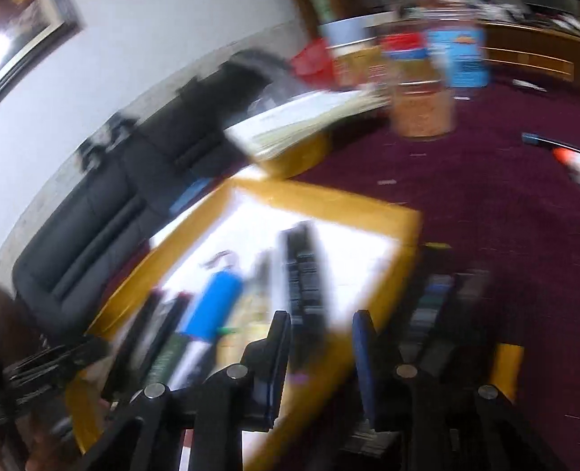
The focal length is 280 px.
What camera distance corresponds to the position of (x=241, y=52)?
1.216 meters

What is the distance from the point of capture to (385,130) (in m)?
0.355

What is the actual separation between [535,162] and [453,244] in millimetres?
168

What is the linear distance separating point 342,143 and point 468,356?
319 mm

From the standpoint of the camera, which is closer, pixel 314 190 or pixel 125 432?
pixel 125 432

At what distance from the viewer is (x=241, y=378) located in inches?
2.92

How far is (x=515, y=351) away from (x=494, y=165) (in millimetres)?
204

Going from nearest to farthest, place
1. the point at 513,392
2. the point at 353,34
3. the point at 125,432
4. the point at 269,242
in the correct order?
the point at 125,432
the point at 513,392
the point at 269,242
the point at 353,34

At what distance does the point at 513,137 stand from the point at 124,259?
1.222m

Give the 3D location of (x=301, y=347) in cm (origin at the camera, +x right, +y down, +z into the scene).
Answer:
(0.7, 7.3, 16.9)

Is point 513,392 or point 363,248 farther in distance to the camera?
point 363,248

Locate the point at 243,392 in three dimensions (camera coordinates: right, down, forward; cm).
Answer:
(-1.5, 4.7, 7.2)

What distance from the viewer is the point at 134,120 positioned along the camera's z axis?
1.052 m

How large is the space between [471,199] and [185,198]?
1.048 metres

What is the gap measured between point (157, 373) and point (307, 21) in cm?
174.9

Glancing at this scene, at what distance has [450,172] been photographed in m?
0.251

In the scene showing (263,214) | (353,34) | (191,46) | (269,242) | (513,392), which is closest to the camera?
(513,392)

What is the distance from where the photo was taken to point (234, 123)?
3.878 ft

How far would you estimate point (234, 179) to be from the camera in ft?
1.045

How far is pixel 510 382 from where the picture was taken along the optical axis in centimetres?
10.7

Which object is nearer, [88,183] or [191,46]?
[88,183]

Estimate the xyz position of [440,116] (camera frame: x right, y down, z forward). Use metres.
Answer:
(0.181, -0.151, 0.279)

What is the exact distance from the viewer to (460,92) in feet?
1.139
